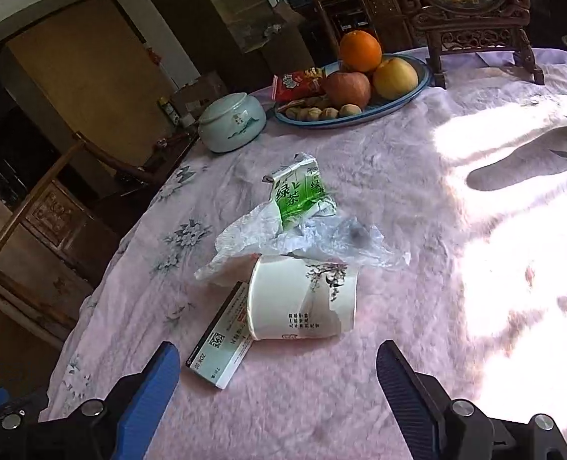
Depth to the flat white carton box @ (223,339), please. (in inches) 10.5 inches.
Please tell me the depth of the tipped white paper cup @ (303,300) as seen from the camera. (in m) 0.233 metres.
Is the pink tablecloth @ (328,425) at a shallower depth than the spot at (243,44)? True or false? True.
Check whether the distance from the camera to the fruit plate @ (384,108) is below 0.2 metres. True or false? False.
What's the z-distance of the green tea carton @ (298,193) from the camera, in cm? 36.9 centimetres.
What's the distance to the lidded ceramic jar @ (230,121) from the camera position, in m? 0.547 metres.
